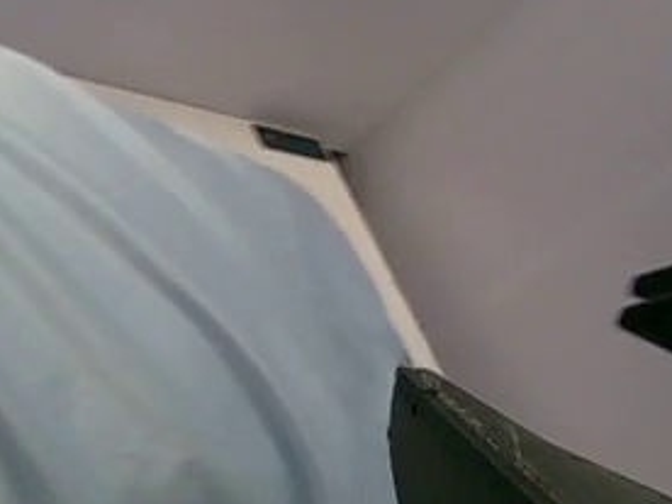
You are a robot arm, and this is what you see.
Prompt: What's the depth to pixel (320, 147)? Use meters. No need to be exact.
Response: Pixel (320, 147) sits 1.09 m from the camera.

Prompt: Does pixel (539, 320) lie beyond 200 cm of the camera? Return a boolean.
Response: False

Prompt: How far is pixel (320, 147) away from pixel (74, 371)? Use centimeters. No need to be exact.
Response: A string stretched from pixel (320, 147) to pixel (74, 371) would measure 70 cm.

